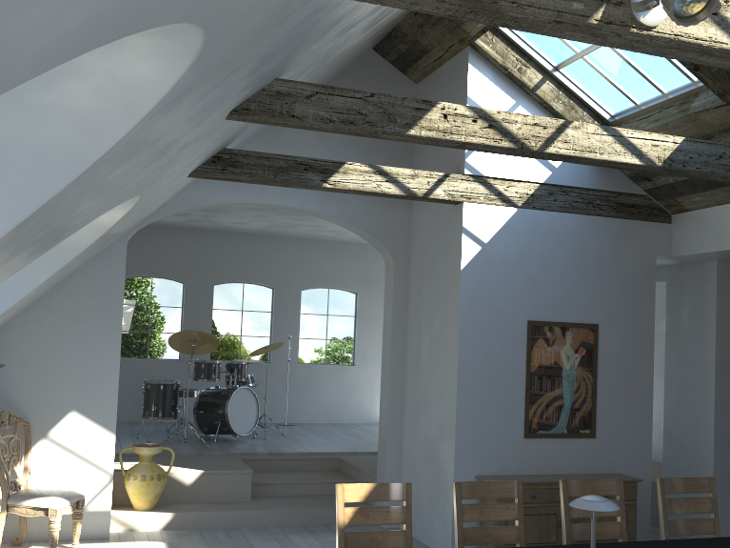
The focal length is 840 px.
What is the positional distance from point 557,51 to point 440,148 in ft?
4.51

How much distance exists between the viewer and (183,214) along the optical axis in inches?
454

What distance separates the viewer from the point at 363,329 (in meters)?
13.8

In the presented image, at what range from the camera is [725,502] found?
8069mm

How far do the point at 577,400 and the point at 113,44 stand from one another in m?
5.93

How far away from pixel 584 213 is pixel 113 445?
15.7 feet

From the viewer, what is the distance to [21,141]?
3127 millimetres

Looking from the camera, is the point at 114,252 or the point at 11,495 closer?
the point at 11,495

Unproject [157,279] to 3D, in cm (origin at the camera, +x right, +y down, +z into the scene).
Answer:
(-315, 9, 1293)

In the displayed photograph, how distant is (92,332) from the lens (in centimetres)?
759

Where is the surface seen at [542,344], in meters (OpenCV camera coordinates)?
(1.60, 0.63, 7.55)

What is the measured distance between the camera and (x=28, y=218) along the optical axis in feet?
10.9

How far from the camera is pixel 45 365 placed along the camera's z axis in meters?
7.45

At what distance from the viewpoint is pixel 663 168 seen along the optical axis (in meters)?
5.72

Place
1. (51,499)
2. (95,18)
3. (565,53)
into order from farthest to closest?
(565,53)
(51,499)
(95,18)

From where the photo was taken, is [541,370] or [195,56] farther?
[541,370]

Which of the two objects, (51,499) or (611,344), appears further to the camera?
(611,344)

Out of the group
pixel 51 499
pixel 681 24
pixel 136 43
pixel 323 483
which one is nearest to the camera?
pixel 136 43

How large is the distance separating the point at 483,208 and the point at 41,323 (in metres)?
4.01

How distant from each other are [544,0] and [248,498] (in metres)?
6.63

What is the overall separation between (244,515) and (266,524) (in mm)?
248

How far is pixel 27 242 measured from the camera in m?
3.88

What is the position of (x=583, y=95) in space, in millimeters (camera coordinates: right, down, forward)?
(1995, -1621, 7666)
